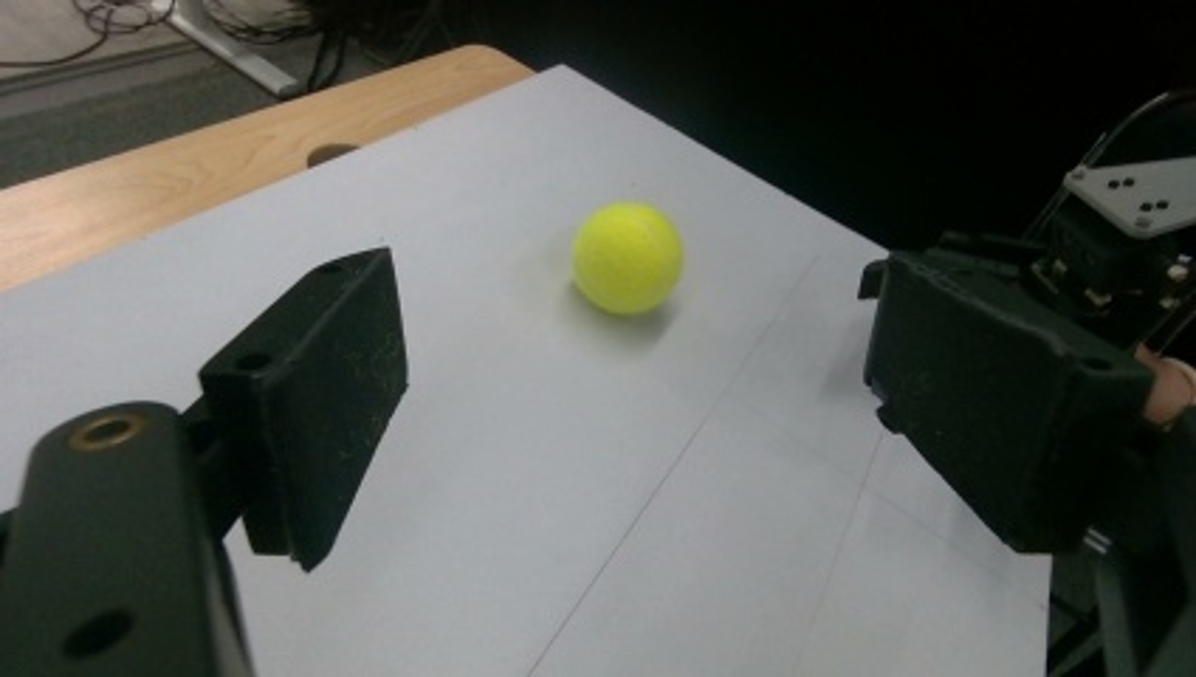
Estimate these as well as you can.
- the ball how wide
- 6.5 centimeters
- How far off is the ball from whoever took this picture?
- 34.1 centimeters
